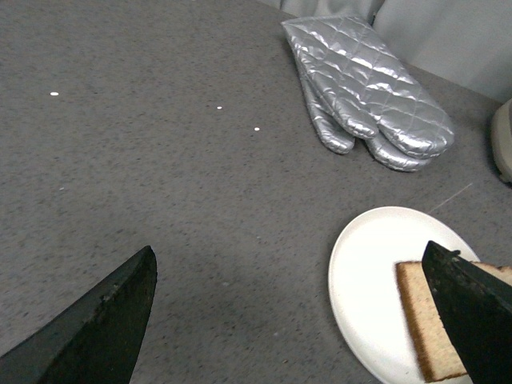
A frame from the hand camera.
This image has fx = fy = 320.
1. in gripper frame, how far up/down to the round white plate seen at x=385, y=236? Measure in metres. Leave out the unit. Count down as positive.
0.149
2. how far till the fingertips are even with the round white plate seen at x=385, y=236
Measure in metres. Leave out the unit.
0.207
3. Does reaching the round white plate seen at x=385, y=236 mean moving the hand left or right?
right
